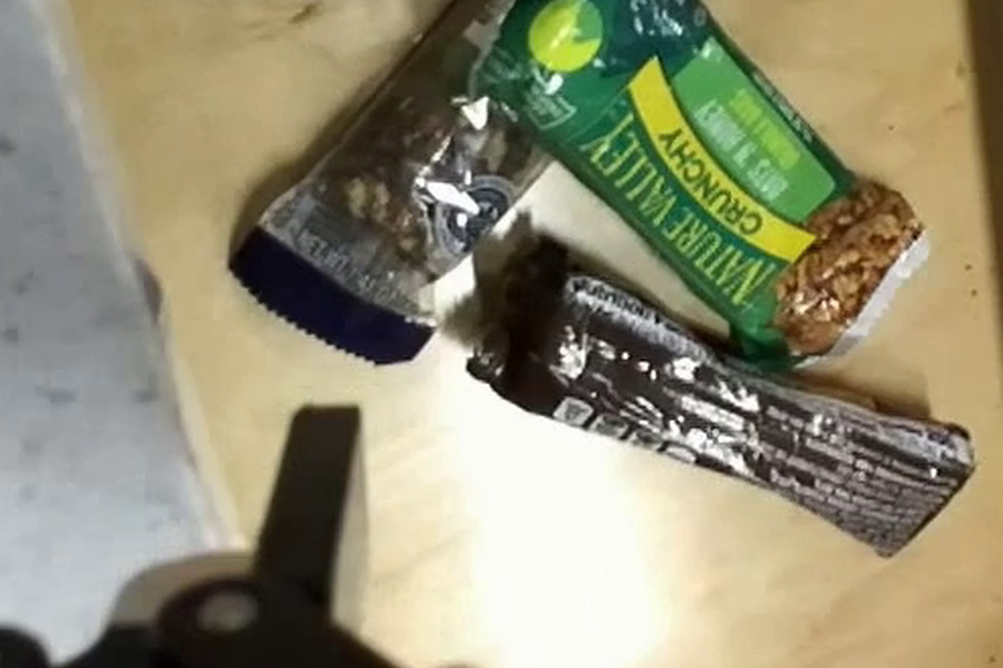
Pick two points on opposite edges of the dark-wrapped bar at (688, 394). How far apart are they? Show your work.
Physical size ~ 12.1 cm
Opposite edges: (476, 295), (940, 511)
Size in pixels = sqrt((940 - 476)**2 + (511 - 295)**2) = 512 px
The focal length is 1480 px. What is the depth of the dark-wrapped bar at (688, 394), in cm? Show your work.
Depth = focal length * physical size / size in pixels = 1480 * 12.1 / 512 = 35.0 cm
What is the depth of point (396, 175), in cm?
30.1
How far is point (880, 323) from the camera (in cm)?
35.8
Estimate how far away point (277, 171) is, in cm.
31.4
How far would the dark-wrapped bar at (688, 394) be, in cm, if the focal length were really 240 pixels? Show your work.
Depth = focal length * physical size / size in pixels = 240 * 12.1 / 512 = 5.7 cm
